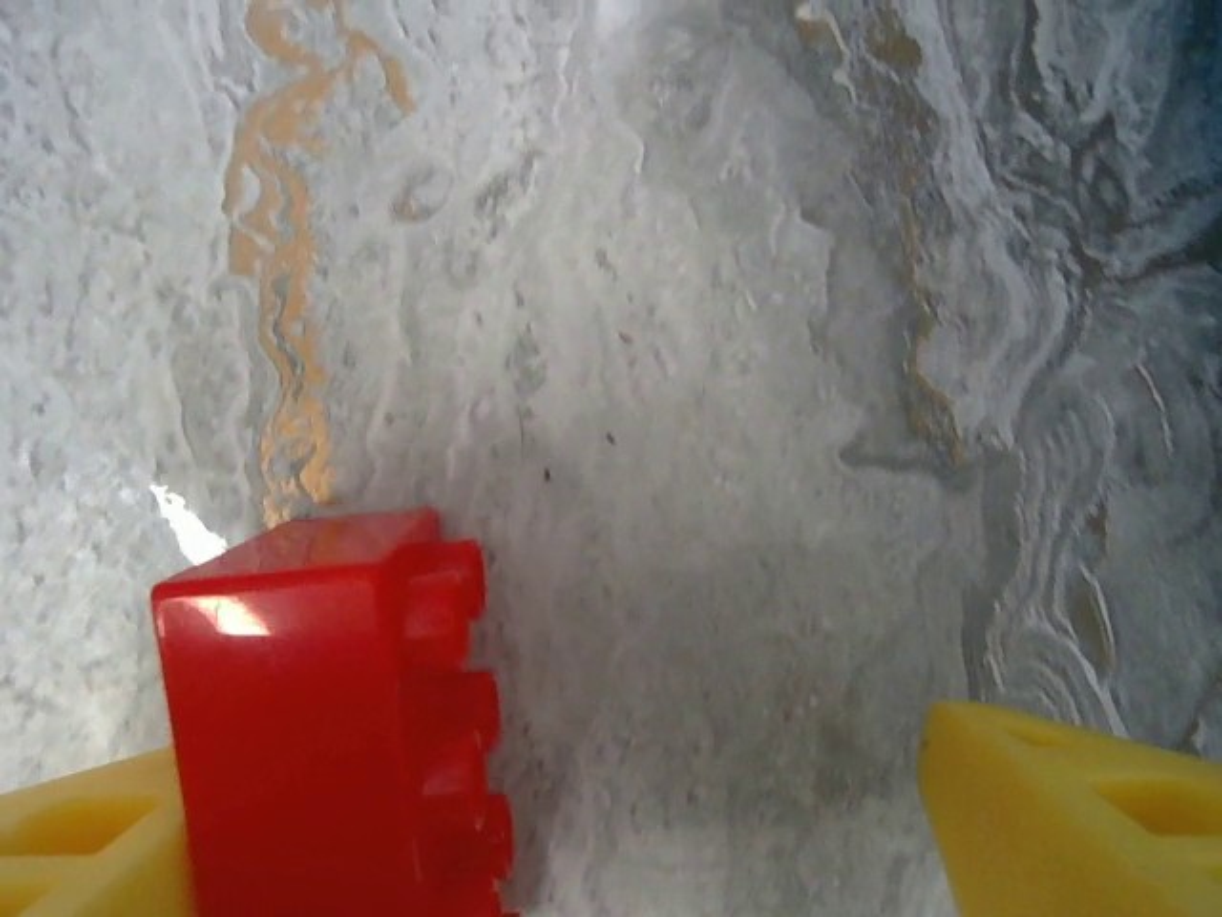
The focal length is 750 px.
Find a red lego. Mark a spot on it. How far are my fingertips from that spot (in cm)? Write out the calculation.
Where the fingertips would meet: pixel (622, 741), depth ≈ 9.3 cm
Red lego: pixel (337, 730), depth ≈ 6.5 cm
Ahead = object depth - fingertip depth = 6.5 - 9.3 = -2.8 cm
Right of the fingertips ≈ -2.5 cm
Down from the fingertips ≈ -1.2 cm
Distance = √(ahead² + right² + down²) = √((-2.8)² + (-2.5)² + (-1.2)²) = 3.9 cm
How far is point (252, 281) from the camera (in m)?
0.09
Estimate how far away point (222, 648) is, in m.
0.06
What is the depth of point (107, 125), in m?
0.09
